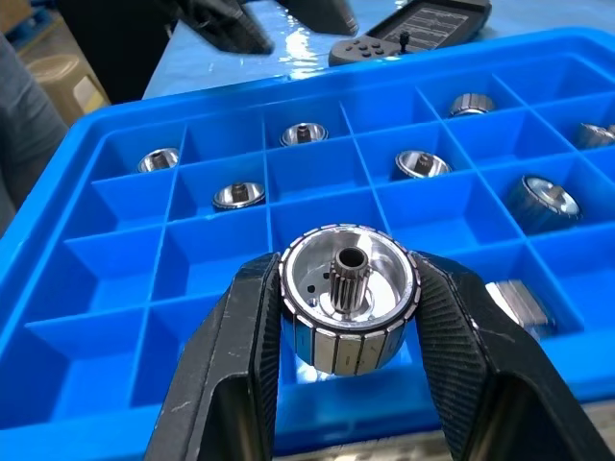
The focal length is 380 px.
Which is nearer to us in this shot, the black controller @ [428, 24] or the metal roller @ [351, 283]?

the metal roller

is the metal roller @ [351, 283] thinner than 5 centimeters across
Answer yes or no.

yes

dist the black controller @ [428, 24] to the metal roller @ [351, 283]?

37.4 centimeters

